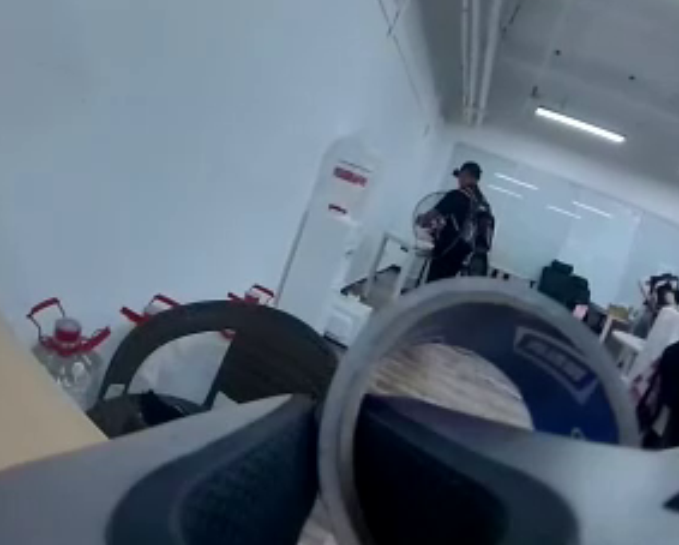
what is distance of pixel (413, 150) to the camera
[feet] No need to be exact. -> 13 feet
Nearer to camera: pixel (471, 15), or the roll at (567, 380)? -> The roll at (567, 380)
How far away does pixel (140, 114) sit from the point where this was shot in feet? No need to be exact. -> 3 feet
